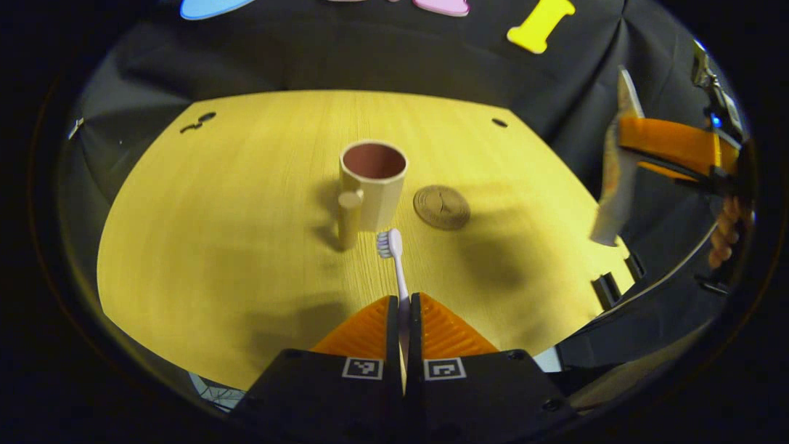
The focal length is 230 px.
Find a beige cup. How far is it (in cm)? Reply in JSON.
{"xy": [374, 160], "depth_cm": 27.8}
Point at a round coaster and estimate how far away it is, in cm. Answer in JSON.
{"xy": [441, 206], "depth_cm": 34.1}
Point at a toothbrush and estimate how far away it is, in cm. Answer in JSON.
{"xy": [390, 237], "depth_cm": 16.2}
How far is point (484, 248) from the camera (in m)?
0.304
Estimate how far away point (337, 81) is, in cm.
51.5
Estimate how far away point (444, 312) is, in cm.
11.4
